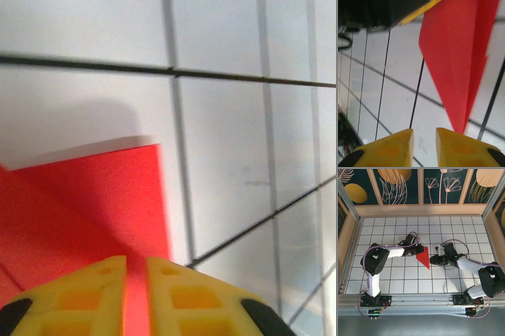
[INFO] fingertip approach offset of the red paper at (69, 203) (centimetres): 1.3
[INFO] the red paper at (69, 203) L/R of the jaws: left
